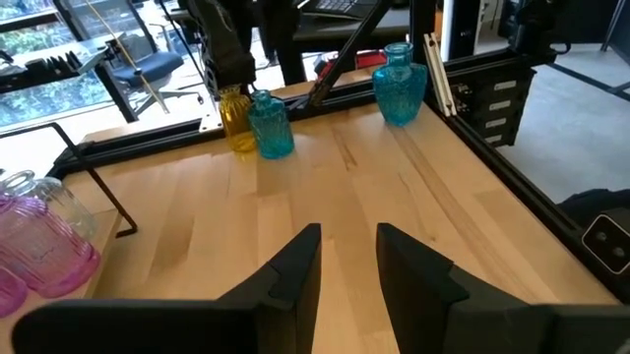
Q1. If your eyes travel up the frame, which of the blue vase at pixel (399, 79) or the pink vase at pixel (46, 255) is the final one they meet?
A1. The blue vase

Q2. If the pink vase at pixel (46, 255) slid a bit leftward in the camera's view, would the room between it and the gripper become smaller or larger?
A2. Larger

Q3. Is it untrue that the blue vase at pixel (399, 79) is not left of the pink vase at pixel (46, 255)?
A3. No

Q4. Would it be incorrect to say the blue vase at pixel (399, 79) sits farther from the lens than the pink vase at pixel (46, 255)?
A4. No

